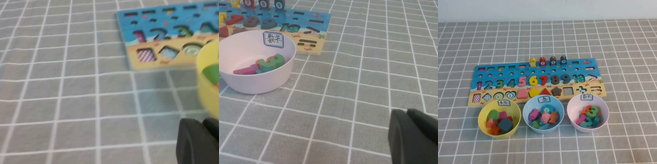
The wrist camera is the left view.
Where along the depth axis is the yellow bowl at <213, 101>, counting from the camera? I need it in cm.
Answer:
Roughly 25.0 centimetres
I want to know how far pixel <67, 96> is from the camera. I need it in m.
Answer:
Roughly 0.328 metres
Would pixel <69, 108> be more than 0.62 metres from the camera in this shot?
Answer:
No
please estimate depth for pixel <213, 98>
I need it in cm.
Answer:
Roughly 24.7 centimetres
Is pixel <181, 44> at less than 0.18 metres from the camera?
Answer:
No
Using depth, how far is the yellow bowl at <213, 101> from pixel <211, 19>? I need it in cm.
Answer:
Roughly 24.7 centimetres
